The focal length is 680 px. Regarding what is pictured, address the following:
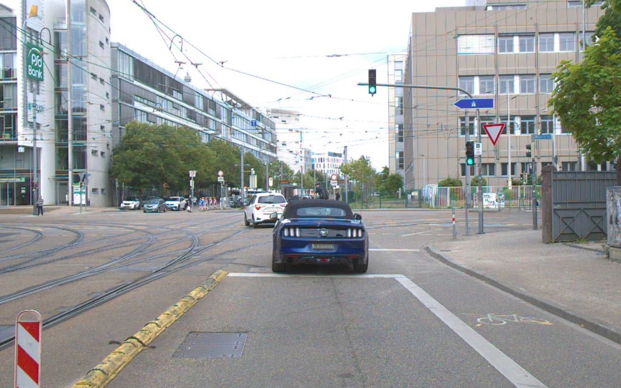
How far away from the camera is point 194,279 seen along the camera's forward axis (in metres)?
12.4

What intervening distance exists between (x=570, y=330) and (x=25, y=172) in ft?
263

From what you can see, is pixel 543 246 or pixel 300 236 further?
pixel 543 246

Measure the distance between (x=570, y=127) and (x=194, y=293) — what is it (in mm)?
15963

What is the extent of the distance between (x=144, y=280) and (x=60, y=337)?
4884mm

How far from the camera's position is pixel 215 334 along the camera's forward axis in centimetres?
767

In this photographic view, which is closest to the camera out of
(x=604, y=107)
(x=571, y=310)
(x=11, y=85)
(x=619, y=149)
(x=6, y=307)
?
(x=571, y=310)

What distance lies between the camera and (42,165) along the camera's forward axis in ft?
265

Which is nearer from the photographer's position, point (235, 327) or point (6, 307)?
point (235, 327)

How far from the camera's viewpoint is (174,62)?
2086cm

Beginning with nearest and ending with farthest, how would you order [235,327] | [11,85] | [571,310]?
[235,327]
[571,310]
[11,85]

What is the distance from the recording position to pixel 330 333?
7.59 metres

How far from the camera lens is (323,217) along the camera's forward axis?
1303 centimetres

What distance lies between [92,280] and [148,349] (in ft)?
20.5

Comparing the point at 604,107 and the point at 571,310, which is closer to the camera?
the point at 571,310

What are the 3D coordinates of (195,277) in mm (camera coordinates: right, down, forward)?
(-2102, 1455, 12701)

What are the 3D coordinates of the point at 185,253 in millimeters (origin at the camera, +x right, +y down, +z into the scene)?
(-3261, 1476, 18113)

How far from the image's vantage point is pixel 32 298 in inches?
409

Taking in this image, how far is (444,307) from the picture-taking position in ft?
30.9

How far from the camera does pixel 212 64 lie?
2101 cm

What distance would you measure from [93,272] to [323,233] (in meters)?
5.14

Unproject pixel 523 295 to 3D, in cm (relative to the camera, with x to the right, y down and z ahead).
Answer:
(330, 151, 1048)

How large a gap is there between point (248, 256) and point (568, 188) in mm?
8443
